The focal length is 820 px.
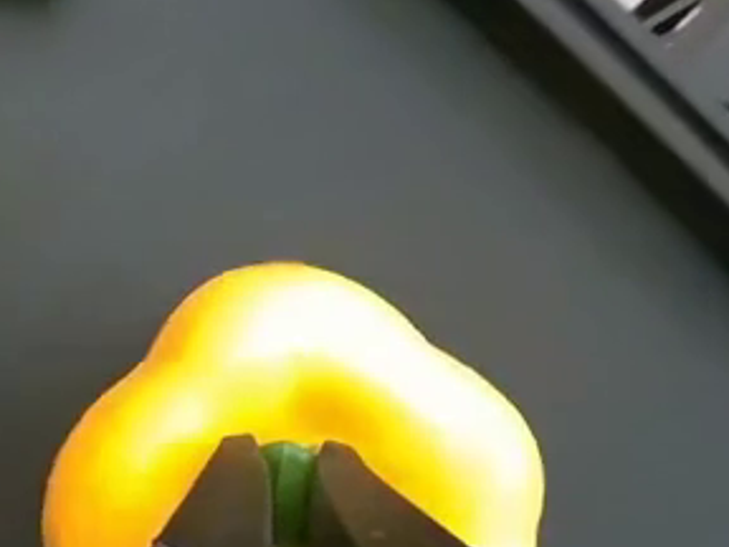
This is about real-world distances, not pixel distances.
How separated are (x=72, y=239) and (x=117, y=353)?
0.028m

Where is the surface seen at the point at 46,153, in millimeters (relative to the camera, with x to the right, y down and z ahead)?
(-73, -28, 180)

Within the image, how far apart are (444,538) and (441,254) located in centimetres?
14.1

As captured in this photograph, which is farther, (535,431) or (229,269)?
(535,431)

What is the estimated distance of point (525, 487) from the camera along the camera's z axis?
0.421 feet

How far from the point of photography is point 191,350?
12.4 centimetres

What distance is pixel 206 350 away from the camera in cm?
12.3

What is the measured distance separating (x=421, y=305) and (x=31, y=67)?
0.110 metres

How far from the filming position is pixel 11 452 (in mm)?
169

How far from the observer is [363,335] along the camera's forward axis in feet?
0.420

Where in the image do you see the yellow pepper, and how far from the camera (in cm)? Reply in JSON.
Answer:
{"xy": [284, 446], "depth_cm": 10.2}

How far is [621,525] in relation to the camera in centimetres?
22.4

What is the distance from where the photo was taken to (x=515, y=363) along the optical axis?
0.218 metres

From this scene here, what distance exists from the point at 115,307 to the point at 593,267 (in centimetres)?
12.7

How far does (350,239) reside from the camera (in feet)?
0.674

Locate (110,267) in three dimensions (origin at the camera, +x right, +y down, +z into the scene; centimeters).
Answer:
(-5.9, -0.2, 18.3)

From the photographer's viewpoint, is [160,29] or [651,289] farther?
[651,289]

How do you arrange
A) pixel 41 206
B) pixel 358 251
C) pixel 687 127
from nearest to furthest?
pixel 41 206
pixel 358 251
pixel 687 127
